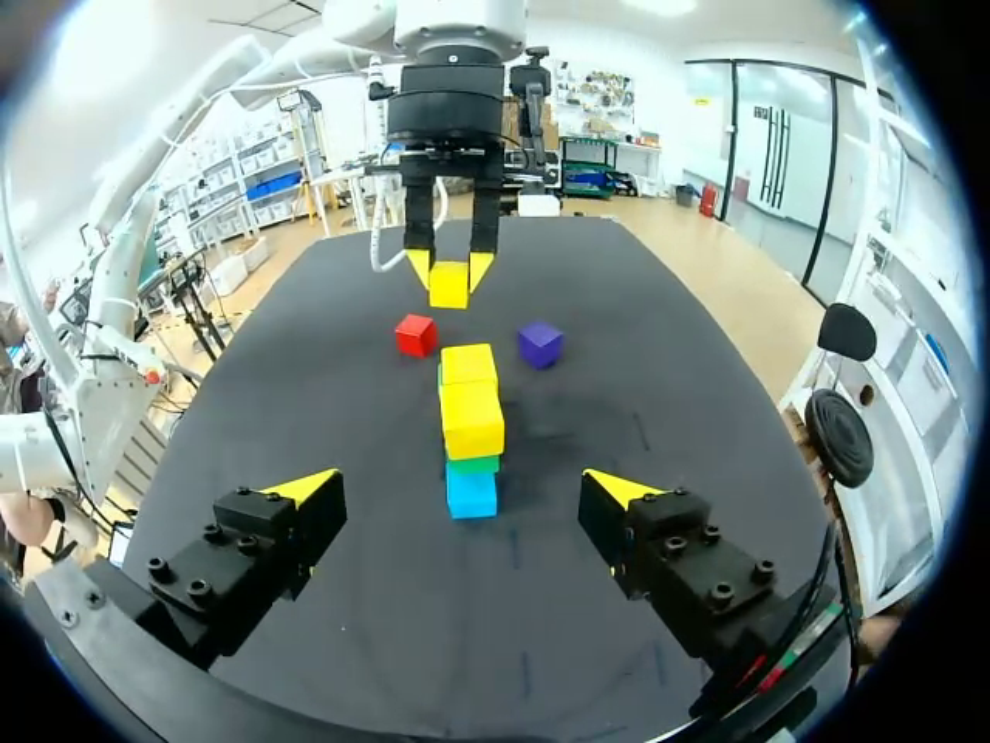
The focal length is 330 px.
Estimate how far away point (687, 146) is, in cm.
335.3
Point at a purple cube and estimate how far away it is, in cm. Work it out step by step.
Location: (542, 341)
Opposite edges: (540, 322), (540, 367)
Span in the image = 367 - 322 = 45 px
Actual span ≈ 4.3 cm
Depth = focal length · actual span / span in the image = 330 · 4.3 / 45 = 31.5 cm
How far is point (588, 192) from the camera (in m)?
3.438
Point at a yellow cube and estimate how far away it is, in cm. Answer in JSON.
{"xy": [472, 418], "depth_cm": 16.1}
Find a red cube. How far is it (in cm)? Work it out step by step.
Location: (418, 332)
Opposite edges: (396, 335), (436, 335)
Span in the image = 436 - 396 = 40 px
Actual span ≈ 4.1 cm
Depth = focal length · actual span / span in the image = 330 · 4.1 / 40 = 33.8 cm
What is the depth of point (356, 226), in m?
3.078
